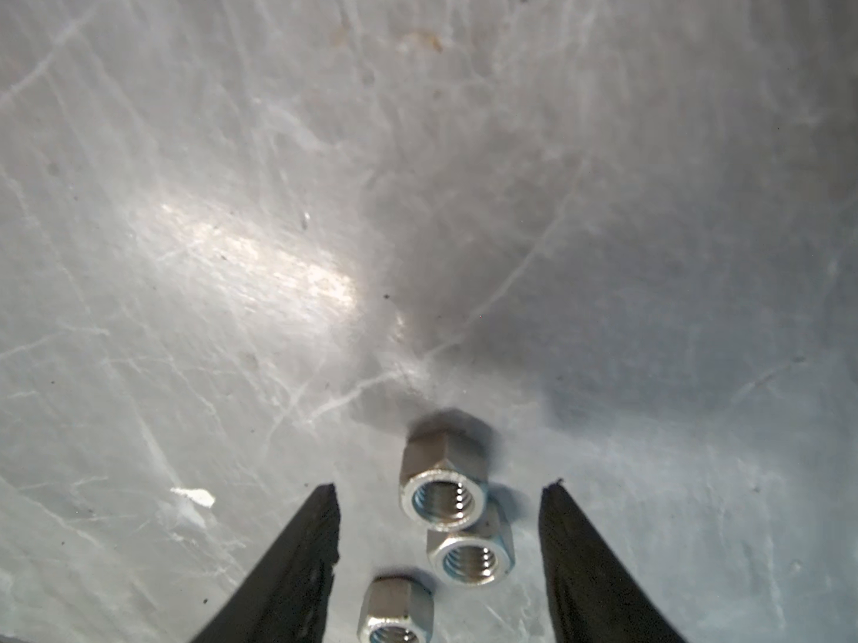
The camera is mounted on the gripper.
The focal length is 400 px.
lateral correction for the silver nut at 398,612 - left
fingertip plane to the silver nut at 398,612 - 0.010m
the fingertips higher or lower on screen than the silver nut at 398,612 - higher
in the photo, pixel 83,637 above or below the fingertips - below
